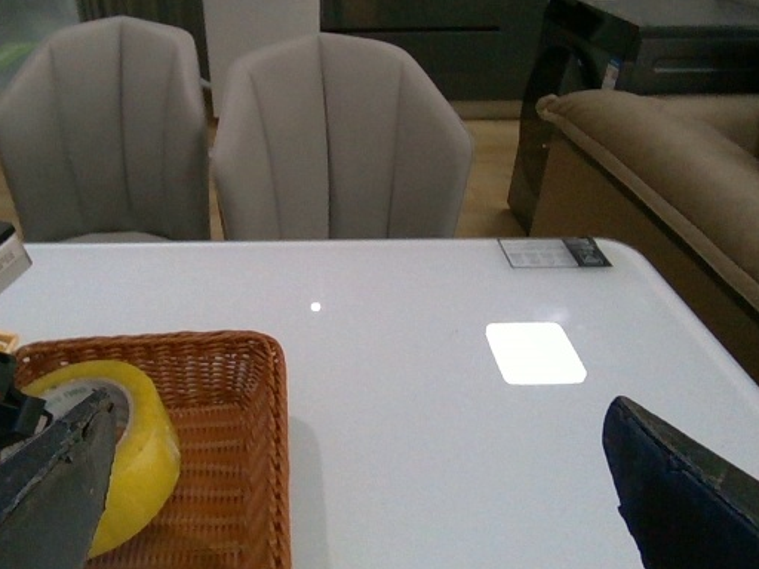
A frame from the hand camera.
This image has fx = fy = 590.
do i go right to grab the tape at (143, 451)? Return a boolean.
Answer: false
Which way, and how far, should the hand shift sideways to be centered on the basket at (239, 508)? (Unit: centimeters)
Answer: left 6.3 cm
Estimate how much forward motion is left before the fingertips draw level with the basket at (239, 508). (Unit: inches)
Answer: about 8.8 in
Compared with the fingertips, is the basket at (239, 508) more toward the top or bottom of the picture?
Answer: bottom
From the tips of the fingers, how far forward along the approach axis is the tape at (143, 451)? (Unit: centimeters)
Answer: about 19.5 cm
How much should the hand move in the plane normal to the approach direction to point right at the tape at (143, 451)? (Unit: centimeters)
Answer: left 11.6 cm; down 21.3 cm
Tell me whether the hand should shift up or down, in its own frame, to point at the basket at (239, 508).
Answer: down
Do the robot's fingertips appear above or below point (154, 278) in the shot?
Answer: below
